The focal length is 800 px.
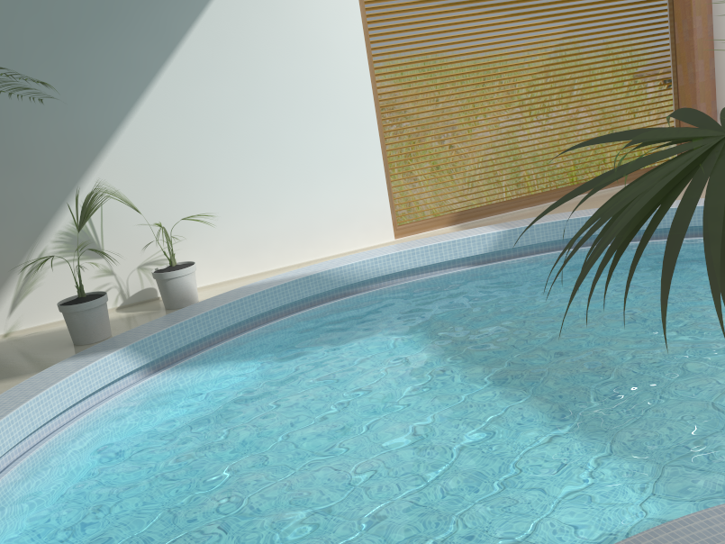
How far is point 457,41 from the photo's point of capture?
9.16 m

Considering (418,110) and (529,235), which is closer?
(529,235)

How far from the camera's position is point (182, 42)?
7.64 m

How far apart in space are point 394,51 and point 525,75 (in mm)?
1736

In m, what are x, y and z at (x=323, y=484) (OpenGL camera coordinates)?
(-0.21, -1.14, -4.25)

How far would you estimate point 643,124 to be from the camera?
48.4ft

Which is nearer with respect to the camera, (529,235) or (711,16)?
(529,235)

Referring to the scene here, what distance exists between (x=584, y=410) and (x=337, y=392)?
5.59ft

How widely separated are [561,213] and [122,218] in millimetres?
4491

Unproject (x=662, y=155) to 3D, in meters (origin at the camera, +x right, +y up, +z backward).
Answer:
(0.42, 0.16, -1.12)

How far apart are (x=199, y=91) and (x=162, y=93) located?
0.35 m

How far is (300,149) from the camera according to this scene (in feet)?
27.0

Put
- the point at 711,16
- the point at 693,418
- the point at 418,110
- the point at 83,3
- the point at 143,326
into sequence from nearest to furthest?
the point at 693,418
the point at 143,326
the point at 83,3
the point at 711,16
the point at 418,110

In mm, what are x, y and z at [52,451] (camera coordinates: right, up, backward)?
(-2052, -1191, -5276)

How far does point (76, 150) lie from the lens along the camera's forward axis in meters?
7.45

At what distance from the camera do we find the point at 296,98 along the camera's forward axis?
8.13 metres

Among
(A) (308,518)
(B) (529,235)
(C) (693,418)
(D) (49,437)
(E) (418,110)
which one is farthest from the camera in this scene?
(E) (418,110)

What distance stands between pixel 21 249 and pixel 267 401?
3.31 meters

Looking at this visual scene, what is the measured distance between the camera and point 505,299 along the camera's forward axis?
6.97 meters

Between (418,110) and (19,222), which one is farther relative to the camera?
(418,110)

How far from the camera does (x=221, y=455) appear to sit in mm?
4809

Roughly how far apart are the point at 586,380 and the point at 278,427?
1974 mm

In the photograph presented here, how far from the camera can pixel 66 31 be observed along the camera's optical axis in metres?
7.26
